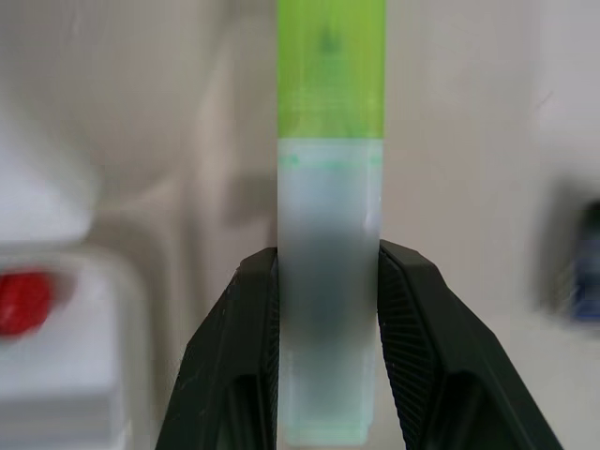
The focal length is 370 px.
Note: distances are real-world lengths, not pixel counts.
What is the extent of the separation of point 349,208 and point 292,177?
0.01 metres

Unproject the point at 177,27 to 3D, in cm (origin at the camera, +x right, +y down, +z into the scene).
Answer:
(-3.5, -5.9, 10.8)

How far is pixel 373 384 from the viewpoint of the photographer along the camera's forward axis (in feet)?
0.30

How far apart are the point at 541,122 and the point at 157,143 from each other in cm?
11.7

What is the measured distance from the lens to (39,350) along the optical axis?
103 mm

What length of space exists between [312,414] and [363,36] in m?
0.09

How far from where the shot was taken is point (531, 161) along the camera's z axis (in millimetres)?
112

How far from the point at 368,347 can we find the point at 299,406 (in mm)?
24

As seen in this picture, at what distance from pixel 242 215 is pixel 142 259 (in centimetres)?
3.2

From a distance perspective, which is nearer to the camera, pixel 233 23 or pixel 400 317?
pixel 400 317

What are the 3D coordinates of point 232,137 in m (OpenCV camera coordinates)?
(-0.019, -0.026, 0.109)

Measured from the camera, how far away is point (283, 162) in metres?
0.08

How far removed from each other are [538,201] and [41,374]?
0.513 feet

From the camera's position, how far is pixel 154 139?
108mm

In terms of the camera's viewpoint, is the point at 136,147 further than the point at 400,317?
Yes

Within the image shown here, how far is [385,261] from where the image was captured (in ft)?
0.26

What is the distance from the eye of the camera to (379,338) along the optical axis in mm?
101

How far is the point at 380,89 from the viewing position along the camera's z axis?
0.08 metres

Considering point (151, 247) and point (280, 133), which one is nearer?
point (280, 133)

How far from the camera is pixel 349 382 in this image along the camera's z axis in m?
0.09

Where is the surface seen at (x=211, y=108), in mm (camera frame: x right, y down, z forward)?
(-25, -35, 109)
